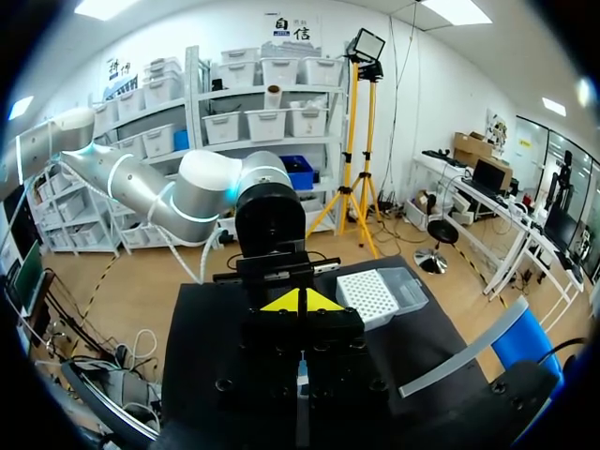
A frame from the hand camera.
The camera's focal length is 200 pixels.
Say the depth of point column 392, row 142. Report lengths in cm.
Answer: 208.6cm, roughly.
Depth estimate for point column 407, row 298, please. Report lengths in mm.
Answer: Looks like 409mm.
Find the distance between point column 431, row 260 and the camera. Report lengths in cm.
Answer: Approximately 157.8cm.
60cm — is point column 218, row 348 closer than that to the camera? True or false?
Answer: true
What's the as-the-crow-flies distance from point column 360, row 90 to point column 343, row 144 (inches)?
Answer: 32.9in or so.
